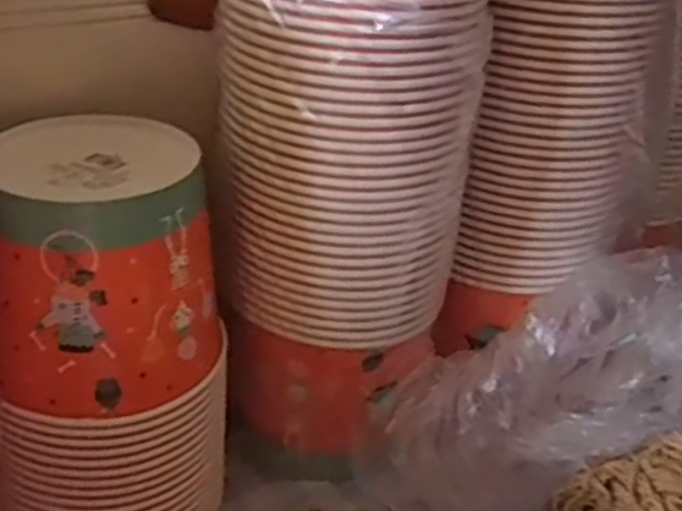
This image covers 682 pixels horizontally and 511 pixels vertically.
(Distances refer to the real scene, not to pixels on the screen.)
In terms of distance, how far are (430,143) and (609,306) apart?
193 millimetres

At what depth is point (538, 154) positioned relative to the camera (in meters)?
0.608

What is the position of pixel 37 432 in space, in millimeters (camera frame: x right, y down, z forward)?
(-179, 103, 499)

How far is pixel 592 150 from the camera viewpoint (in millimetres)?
612

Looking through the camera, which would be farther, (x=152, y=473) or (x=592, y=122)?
(x=592, y=122)

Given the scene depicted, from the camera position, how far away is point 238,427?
25.36 inches

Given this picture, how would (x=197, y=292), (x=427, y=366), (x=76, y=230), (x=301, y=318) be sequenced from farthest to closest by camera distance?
(x=427, y=366)
(x=301, y=318)
(x=197, y=292)
(x=76, y=230)

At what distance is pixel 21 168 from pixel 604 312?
404 millimetres

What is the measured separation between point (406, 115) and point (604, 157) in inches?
7.85

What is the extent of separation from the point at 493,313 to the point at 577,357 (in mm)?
85

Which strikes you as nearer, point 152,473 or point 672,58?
point 152,473

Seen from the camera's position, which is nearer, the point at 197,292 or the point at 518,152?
the point at 197,292

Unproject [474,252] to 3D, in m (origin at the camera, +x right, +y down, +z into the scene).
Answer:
(0.099, -0.003, 0.636)

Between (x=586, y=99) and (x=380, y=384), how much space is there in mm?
245

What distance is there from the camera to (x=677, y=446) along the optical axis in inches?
23.89

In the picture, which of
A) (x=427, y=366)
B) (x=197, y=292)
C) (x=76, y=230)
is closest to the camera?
(x=76, y=230)

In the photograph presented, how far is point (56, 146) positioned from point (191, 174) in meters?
0.098

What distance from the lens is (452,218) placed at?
0.567 meters

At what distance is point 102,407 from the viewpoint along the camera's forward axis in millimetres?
491

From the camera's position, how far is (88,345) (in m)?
0.473

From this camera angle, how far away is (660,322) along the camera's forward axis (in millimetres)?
582

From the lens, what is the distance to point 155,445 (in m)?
0.524

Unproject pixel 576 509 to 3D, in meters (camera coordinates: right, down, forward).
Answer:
(0.161, 0.172, 0.610)
